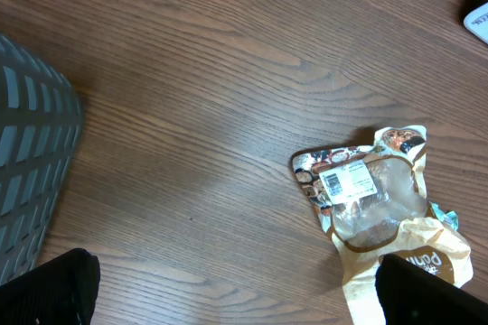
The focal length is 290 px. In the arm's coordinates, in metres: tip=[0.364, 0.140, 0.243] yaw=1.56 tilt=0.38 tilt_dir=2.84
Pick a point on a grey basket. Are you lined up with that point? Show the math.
Grey basket: at (14, 116)
Spot straight below the gripper: (211, 171)
Offset right in the picture ≈ -0.115 m
Offset up in the picture ≈ 0.054 m
Picture right, in the arm's axes = (cos(yaw), sin(yaw)) = (cos(1.56), sin(1.56)) = (0.011, 1.000)
Picture up, in the arm's axes = (-sin(yaw), cos(yaw)) = (-1.000, 0.011)
Move = offset right · picture right + offset up · picture up = -0.115 · (0.011, 1.000) + 0.054 · (-1.000, 0.011) = (-0.055, -0.114) m
New position = tip + move = (0.364, 0.140) + (-0.055, -0.114) = (0.309, 0.026) m
Distance to move = √((-0.055)² + (-0.114)²) = 0.127 m
Lined up (within 0.02 m)? 0.127 ≥ 0.02, so no
